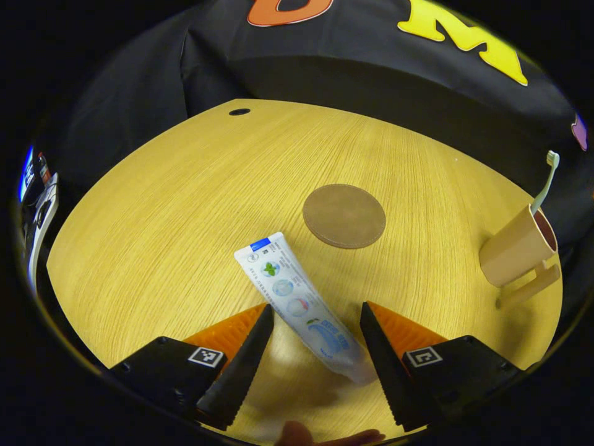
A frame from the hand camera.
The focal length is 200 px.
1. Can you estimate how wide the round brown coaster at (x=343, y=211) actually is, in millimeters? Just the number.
93
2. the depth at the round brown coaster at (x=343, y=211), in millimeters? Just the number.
219
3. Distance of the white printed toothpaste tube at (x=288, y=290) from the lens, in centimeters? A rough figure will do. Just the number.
14
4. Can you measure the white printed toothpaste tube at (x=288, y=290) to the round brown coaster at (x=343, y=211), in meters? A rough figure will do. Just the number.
0.12
